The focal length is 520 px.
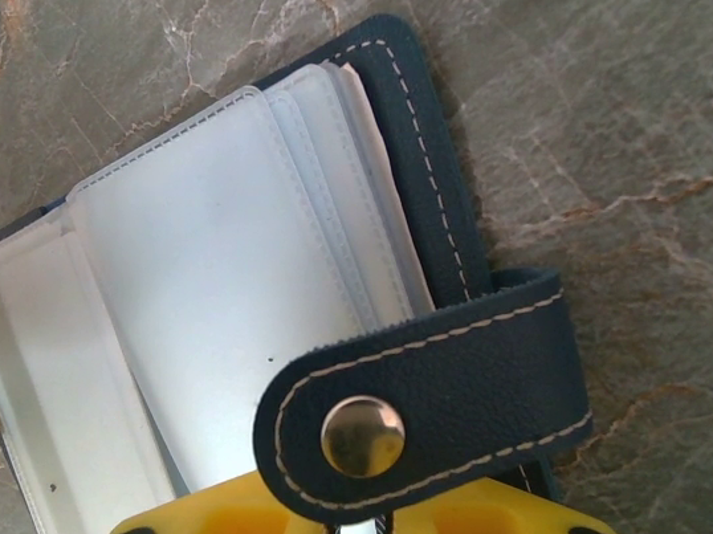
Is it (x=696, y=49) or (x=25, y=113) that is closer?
(x=696, y=49)

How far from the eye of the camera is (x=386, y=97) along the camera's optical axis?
0.255ft

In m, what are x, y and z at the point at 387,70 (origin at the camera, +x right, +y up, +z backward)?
(0.005, 0.029, -0.077)

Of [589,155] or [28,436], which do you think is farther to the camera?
[28,436]

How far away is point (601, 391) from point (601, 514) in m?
0.021

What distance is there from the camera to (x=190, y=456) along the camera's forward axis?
10.7 centimetres

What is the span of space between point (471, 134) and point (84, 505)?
12.7cm

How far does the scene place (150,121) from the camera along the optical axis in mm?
110

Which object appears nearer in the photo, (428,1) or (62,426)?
(428,1)

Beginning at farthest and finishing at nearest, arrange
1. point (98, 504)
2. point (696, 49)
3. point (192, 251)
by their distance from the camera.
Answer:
point (98, 504) → point (192, 251) → point (696, 49)

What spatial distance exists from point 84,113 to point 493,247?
9.8cm

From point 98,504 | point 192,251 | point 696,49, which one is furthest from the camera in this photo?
point 98,504

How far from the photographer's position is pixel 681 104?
6.6 centimetres

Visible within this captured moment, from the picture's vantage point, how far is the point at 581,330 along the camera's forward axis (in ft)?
0.253

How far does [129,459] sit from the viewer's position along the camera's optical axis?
11.6 cm

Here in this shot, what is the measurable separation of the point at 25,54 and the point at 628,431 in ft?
0.494

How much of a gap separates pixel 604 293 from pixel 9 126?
0.145 m

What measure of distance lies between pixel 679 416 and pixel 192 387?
0.084 m

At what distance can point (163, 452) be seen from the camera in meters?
0.111

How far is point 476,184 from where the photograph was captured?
80 millimetres

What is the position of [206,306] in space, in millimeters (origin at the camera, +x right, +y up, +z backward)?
(-28, -7, -97)

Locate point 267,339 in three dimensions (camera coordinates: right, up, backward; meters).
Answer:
(-0.016, -0.013, -0.093)

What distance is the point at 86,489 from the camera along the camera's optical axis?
0.413 feet
